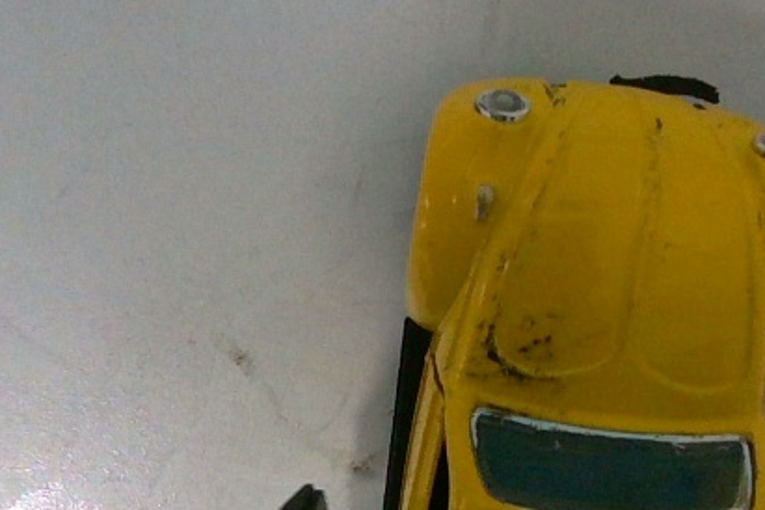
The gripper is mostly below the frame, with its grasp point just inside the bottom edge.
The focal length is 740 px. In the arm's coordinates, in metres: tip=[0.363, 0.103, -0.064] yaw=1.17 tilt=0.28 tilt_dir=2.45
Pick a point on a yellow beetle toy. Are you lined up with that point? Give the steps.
Yellow beetle toy: pixel (605, 432)
Where the gripper would land: (522, 493)
Offset right in the picture ~ 0.006 m
Offset up in the picture ~ 0.016 m
Picture right, in the arm's axes = (cos(yaw), sin(yaw)) = (cos(1.17), sin(1.17)) = (0.390, 0.921)
Picture up, in the arm's axes = (-sin(yaw), cos(yaw)) = (-0.921, 0.390)
Move = offset right * picture right + offset up * picture up = 0.006 * (0.390, 0.921) + 0.016 * (-0.921, 0.390) = (-0.012, 0.012) m
Goal = tip + move = (0.363, 0.103) + (-0.012, 0.012) = (0.351, 0.115) m
Length of the move = sqrt((-0.012)**2 + 0.012**2) = 0.017 m
Lined up (within 0.02 m)? 0.017 < 0.02, so yes
